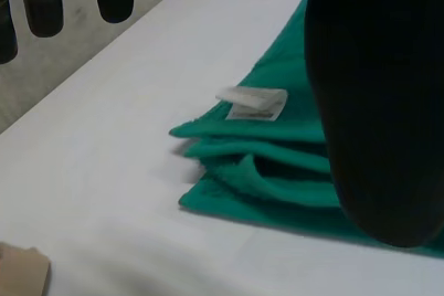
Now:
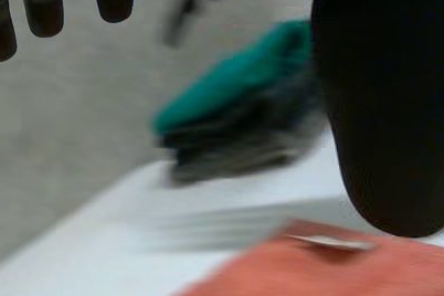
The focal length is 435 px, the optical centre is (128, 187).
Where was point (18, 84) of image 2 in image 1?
out of view
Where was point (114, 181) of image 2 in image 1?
out of view
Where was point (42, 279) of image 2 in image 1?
[165, 37]
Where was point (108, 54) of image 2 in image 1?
out of view
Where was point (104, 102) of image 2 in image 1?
out of view
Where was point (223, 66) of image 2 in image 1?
out of view
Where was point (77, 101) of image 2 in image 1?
out of view
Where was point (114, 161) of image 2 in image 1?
out of view
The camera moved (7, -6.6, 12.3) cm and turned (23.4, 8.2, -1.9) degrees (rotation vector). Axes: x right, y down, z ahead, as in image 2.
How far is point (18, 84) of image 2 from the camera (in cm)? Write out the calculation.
Match in image 1: out of view, so can't triangulate
Depth by eye ~ 78.4 cm
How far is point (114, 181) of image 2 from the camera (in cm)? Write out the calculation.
Match in image 1: out of view, so can't triangulate
Depth by eye ~ 91.8 cm
